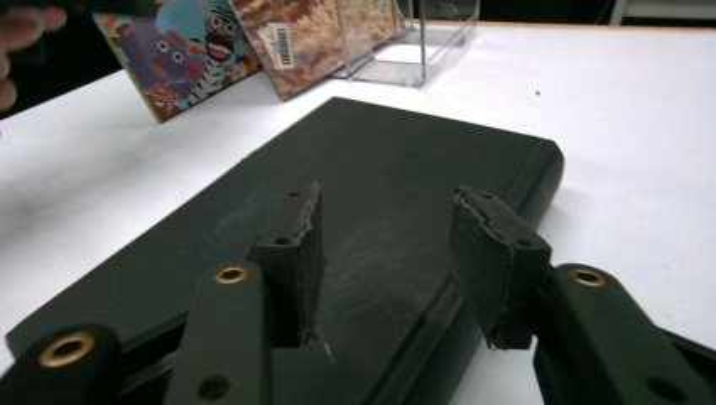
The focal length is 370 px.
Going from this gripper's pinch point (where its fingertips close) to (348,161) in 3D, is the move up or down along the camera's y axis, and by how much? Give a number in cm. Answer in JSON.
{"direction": "up", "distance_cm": 3.0}

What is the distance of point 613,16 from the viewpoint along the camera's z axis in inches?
57.12

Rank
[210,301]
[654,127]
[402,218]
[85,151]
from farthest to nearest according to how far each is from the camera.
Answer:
1. [85,151]
2. [654,127]
3. [402,218]
4. [210,301]

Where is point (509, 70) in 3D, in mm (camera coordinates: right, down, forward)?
(139, -121, 331)

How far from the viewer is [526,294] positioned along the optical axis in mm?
75

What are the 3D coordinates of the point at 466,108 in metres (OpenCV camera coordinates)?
(0.088, -0.075, 0.290)

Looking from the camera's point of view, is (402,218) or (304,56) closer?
(402,218)

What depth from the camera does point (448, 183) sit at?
16.8 cm

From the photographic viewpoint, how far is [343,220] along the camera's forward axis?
0.159 m

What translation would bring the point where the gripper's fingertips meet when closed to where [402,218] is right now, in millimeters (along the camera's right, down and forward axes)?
(11, -2, 43)

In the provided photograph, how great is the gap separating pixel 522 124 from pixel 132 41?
333 millimetres

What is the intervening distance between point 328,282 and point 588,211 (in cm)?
14.7

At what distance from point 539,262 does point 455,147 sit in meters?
0.123

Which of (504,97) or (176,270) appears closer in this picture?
(176,270)

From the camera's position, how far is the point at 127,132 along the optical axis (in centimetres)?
35.3

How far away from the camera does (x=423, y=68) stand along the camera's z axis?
1.040 feet

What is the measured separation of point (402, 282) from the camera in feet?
0.430

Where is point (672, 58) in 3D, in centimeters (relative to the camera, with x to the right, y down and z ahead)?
(26.3, -12.1, 30.2)

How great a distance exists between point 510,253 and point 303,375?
0.244 feet

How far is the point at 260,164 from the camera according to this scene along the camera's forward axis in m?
0.204

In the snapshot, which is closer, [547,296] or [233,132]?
[547,296]

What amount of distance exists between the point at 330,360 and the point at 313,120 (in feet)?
0.521

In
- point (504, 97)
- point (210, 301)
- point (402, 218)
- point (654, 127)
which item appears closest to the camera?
point (210, 301)

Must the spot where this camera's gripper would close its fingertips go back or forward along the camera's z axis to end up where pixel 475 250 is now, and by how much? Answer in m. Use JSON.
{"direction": "back", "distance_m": 0.025}

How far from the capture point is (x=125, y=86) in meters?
0.456

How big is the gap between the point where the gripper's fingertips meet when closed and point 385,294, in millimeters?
29

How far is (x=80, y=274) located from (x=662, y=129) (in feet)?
1.225
